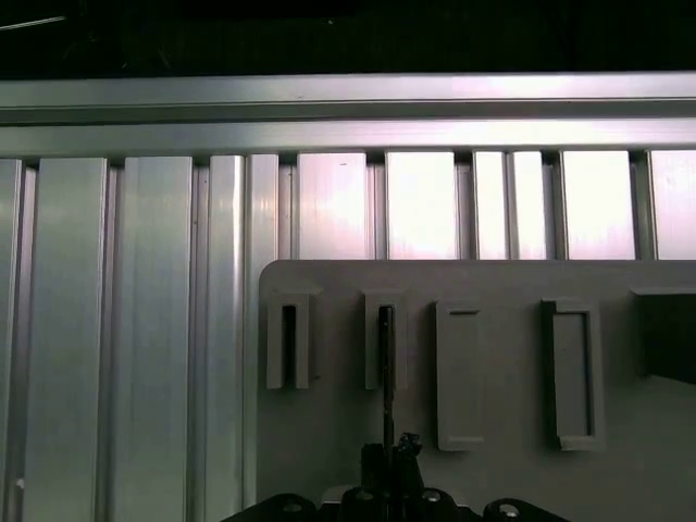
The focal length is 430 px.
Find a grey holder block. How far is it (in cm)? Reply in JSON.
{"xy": [571, 321], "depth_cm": 17.3}
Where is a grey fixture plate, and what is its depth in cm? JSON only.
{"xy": [555, 419], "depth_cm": 17.1}
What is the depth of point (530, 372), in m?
0.180
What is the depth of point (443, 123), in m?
0.194
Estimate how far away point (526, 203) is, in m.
0.192
